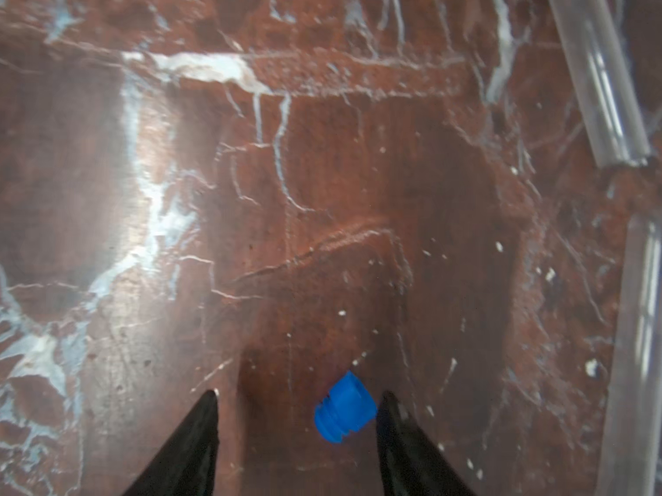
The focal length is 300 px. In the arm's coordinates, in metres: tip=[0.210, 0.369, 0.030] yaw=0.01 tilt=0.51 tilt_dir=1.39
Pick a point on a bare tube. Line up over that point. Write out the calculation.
Bare tube: at (610, 110)
Going straight down, the gripper lands at: (291, 377)
Offset right in the picture: about 0.126 m
Offset up in the picture: about 0.099 m
Picture right, in the arm's axes = (cos(yaw), sin(yaw)) = (cos(0.01), sin(0.01)) = (1.000, 0.010)
Picture up, in the arm's axes = (-sin(yaw), cos(yaw)) = (-0.010, 1.000)
Move = offset right * picture right + offset up * picture up = 0.126 * (1.000, 0.010) + 0.099 * (-0.010, 1.000) = (0.125, 0.100) m
Goal = tip + move = (0.210, 0.369) + (0.125, 0.100) = (0.335, 0.469) m
Distance to move = sqrt(0.125^2 + 0.100^2) = 0.160 m
Lined up before the move (within 0.02 m)? 0.160 >= 0.02, so no
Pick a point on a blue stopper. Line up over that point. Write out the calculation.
Blue stopper: at (347, 409)
Going straight down, the gripper lands at: (291, 377)
Offset right in the picture: about 0.020 m
Offset up in the picture: about -0.007 m
Picture right, in the arm's axes = (cos(yaw), sin(yaw)) = (cos(0.01), sin(0.01)) = (1.000, 0.010)
Picture up, in the arm's axes = (-sin(yaw), cos(yaw)) = (-0.010, 1.000)
Move = offset right * picture right + offset up * picture up = 0.020 * (1.000, 0.010) + (-0.007) * (-0.010, 1.000) = (0.020, -0.007) m
Goal = tip + move = (0.210, 0.369) + (0.020, -0.007) = (0.230, 0.362) m
Distance to move = sqrt(0.020^2 + (-0.007)^2) = 0.021 m
Lined up before the move (within 0.02 m)? 0.021 >= 0.02, so no
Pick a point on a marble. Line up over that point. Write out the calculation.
Marble: at (245, 183)
Going straight down, the gripper lands at: (291, 377)
Offset right in the picture: about -0.018 m
Offset up in the picture: about 0.070 m
Picture right, in the arm's axes = (cos(yaw), sin(yaw)) = (cos(0.01), sin(0.01)) = (1.000, 0.010)
Picture up, in the arm's axes = (-sin(yaw), cos(yaw)) = (-0.010, 1.000)
Move = offset right * picture right + offset up * picture up = -0.018 * (1.000, 0.010) + 0.070 * (-0.010, 1.000) = (-0.019, 0.070) m
Goal = tip + move = (0.210, 0.369) + (-0.019, 0.070) = (0.191, 0.439) m
Distance to move = sqrt((-0.019)^2 + 0.070^2) = 0.073 m
Lined up before the move (within 0.02 m)? 0.073 >= 0.02, so no
